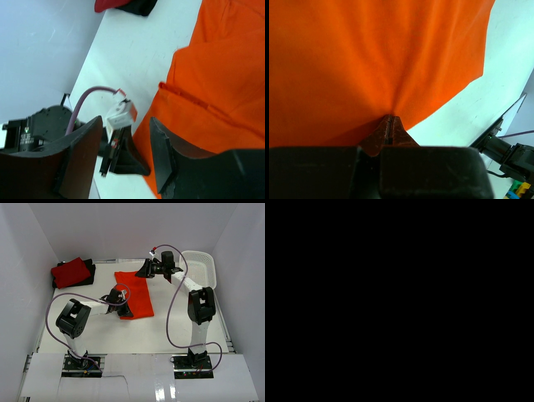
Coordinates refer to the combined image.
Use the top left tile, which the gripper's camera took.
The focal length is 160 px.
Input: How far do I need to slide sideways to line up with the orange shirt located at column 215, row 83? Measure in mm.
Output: 142 millimeters right
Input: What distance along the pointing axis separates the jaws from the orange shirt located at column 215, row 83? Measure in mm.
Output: 111 millimeters
